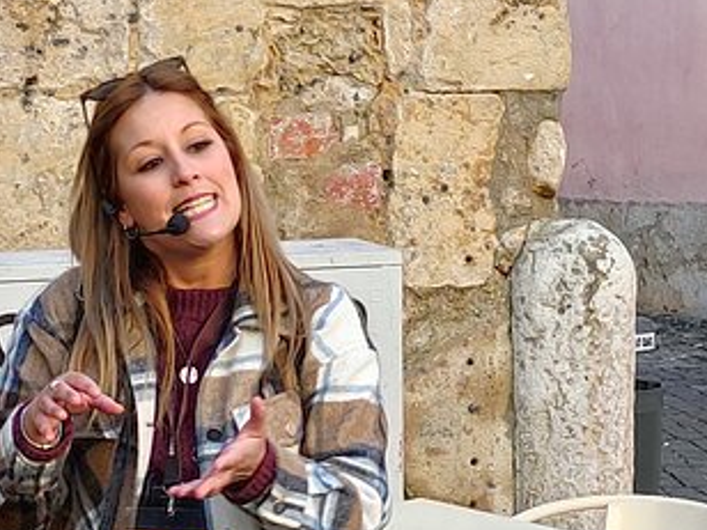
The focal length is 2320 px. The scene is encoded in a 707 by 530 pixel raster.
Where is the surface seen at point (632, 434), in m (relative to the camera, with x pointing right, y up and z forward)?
(0.67, -0.41, 5.58)

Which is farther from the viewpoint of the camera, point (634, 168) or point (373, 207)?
point (634, 168)

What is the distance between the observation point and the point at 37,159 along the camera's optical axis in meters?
5.17

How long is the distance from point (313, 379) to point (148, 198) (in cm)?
31

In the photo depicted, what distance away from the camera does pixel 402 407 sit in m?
5.44

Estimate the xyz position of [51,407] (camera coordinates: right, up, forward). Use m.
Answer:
(-0.34, -0.16, 2.67)

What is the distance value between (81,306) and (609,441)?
2.77 m

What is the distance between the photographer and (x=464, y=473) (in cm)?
555

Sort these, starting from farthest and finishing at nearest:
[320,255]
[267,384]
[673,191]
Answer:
[673,191] > [320,255] > [267,384]

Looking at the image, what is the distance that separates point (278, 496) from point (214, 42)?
8.88 ft

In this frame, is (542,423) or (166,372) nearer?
(166,372)

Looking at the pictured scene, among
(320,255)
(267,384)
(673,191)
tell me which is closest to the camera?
(267,384)

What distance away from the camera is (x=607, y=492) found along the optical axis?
18.1ft

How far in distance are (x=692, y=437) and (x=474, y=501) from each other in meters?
3.68

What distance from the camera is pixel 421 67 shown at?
5.44m

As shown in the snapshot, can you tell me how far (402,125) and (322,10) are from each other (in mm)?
332

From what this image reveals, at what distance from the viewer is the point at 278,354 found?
284cm

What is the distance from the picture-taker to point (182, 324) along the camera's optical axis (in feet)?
9.48

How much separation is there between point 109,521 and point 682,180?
32.2 ft

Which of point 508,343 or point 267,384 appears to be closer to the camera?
point 267,384

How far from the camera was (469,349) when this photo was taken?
554cm

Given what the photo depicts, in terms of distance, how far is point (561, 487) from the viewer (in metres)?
5.53

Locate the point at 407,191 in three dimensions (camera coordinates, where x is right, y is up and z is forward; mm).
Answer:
(127, 173, 5459)
